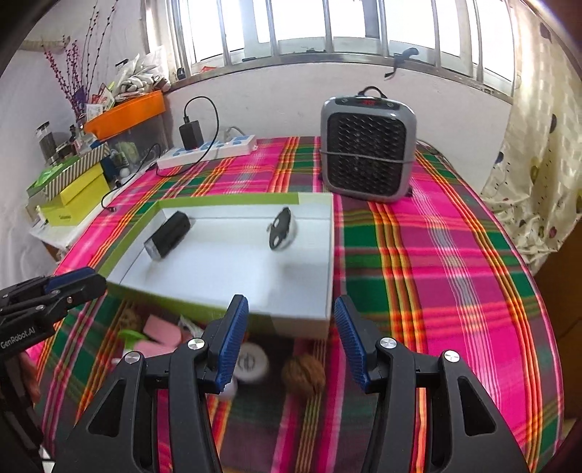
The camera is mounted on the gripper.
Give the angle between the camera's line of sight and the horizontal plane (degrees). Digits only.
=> 41
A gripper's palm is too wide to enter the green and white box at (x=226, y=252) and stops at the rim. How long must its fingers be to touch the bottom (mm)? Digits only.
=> 36
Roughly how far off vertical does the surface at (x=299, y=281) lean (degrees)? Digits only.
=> 89
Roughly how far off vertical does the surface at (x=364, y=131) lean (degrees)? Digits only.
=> 1
